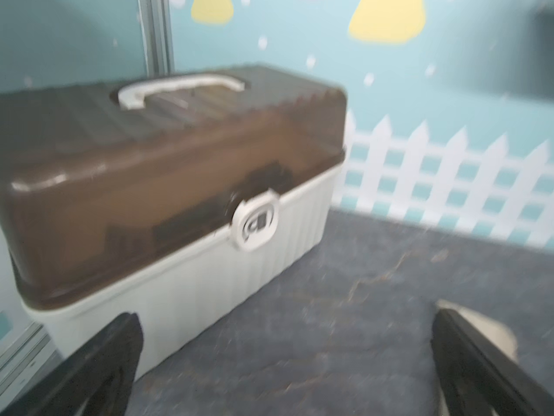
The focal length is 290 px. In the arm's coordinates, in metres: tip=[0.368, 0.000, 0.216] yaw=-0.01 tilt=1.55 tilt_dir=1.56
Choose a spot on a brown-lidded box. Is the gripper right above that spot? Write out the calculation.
Brown-lidded box: pixel (159, 184)
Going straight down, the gripper lands: below the image
Offset right in the image ≈ -0.085 m
Offset up in the image ≈ 0.114 m
Image right, in the arm's axes = (cos(yaw), sin(yaw)) = (cos(-0.01), sin(-0.01)) = (1.000, -0.010)
Image up, in the arm's axes = (-sin(yaw), cos(yaw)) = (0.010, 1.000)
Move = offset right · image right + offset up · image up = -0.085 · (1.000, -0.010) + 0.114 · (0.010, 1.000) = (-0.084, 0.115) m
Goal = tip + move = (0.368, 0.000) + (-0.084, 0.115) = (0.284, 0.115) m
Distance to move = √((-0.084)² + 0.115²) = 0.142 m
Lined up (within 0.02 m)? 0.142 ≥ 0.02, so no
